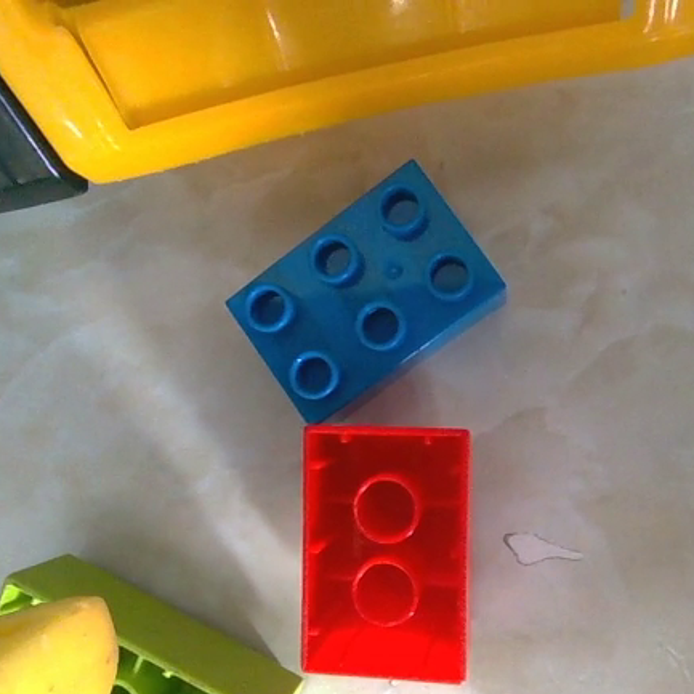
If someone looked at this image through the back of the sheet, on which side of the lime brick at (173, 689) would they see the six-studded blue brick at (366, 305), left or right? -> left
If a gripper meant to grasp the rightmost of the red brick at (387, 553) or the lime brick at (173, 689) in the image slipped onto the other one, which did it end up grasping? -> the lime brick
